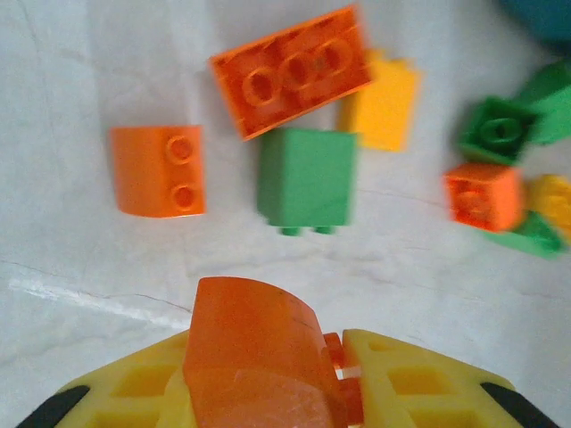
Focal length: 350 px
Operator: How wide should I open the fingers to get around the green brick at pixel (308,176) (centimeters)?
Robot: 4.3 centimetres wide.
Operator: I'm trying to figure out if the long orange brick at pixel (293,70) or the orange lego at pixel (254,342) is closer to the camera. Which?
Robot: That would be the orange lego.
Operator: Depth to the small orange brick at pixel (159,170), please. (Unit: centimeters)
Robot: About 11.8 centimetres.
